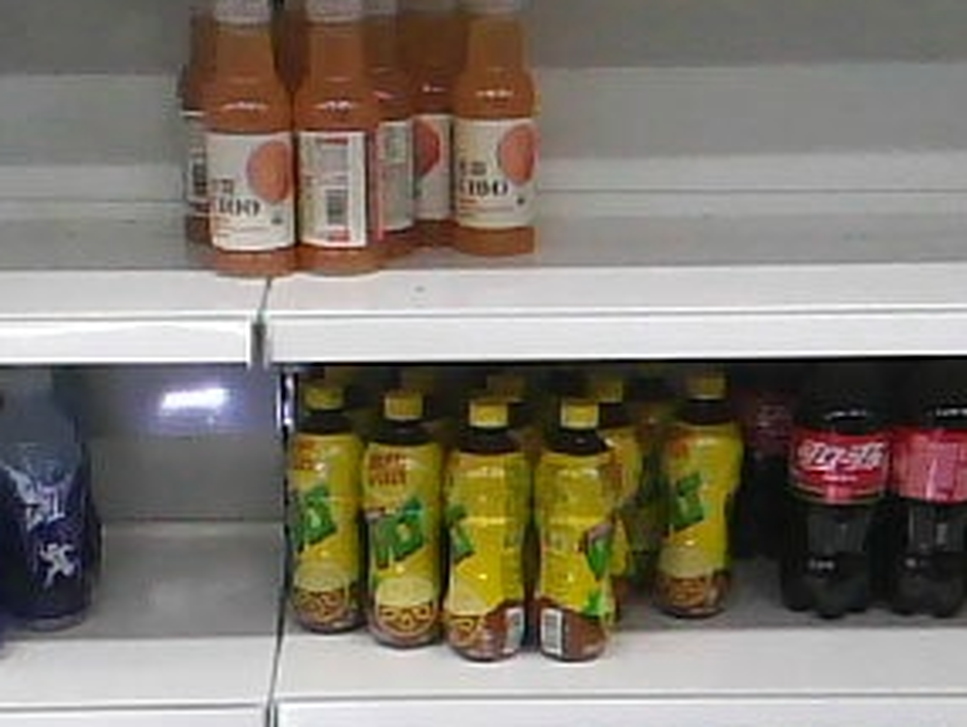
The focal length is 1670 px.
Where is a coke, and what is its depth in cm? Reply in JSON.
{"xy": [843, 420], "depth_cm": 116.2}
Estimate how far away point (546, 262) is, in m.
1.106
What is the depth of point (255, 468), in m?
1.382
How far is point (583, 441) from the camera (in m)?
1.120
